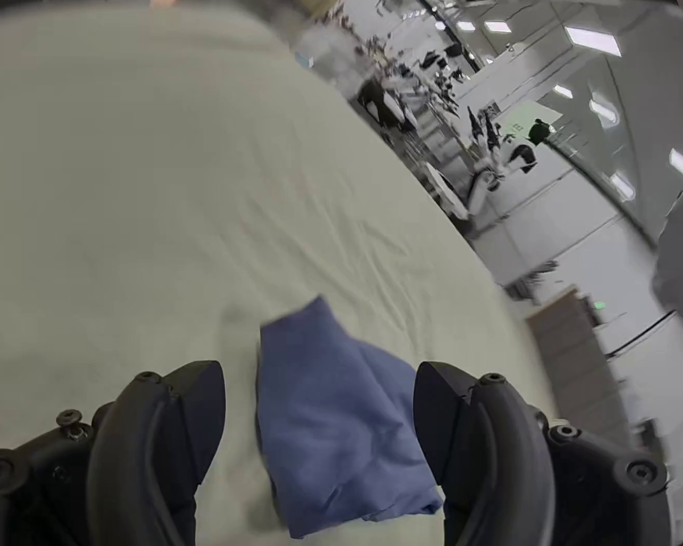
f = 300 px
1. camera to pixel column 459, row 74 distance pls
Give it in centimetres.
406.6 centimetres
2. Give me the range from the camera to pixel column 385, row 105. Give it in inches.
129.8 inches
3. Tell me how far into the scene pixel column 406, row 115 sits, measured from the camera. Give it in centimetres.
439.0 centimetres
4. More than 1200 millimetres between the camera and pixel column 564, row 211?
yes
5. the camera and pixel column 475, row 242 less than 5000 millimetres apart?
yes
